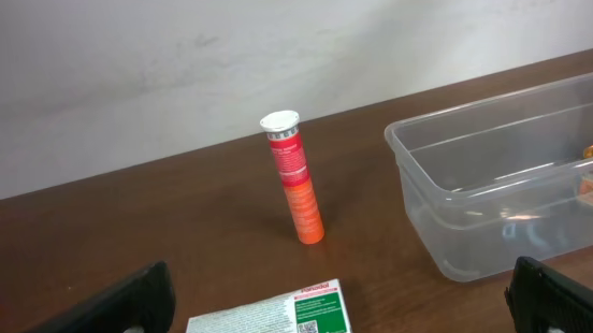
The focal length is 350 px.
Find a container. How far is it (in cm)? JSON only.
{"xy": [492, 169], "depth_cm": 38.8}
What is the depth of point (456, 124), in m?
0.351
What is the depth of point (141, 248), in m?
0.400
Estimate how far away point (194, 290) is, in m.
0.331
